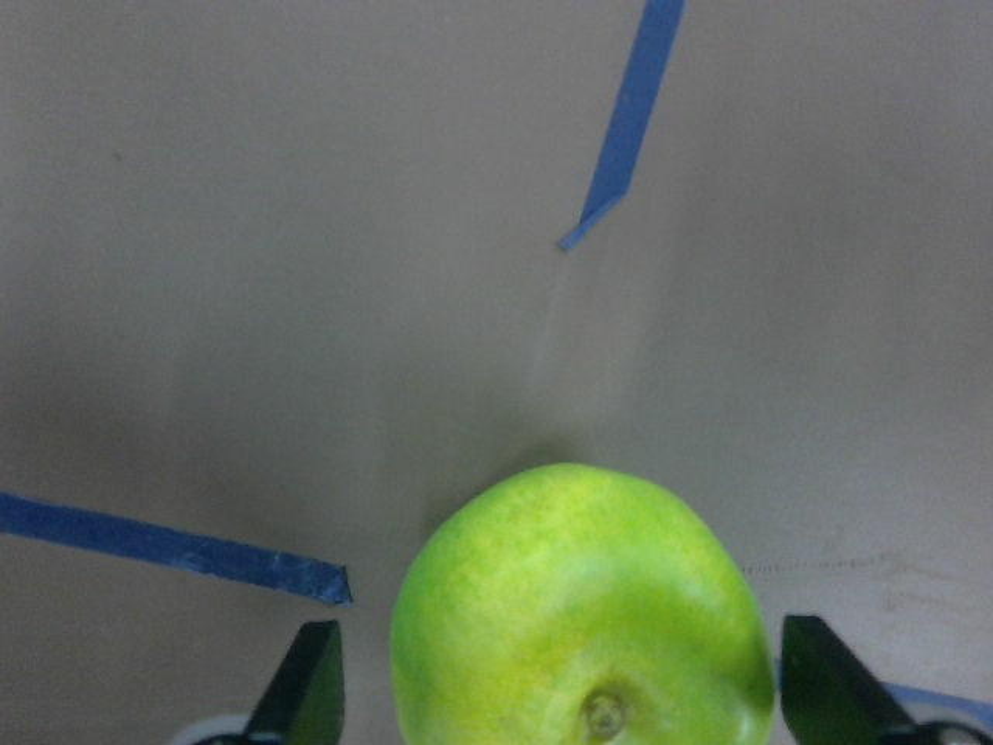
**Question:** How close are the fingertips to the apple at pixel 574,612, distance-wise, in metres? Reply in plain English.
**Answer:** Measured from the fingertips, the apple at pixel 574,612 is 0.029 m away.

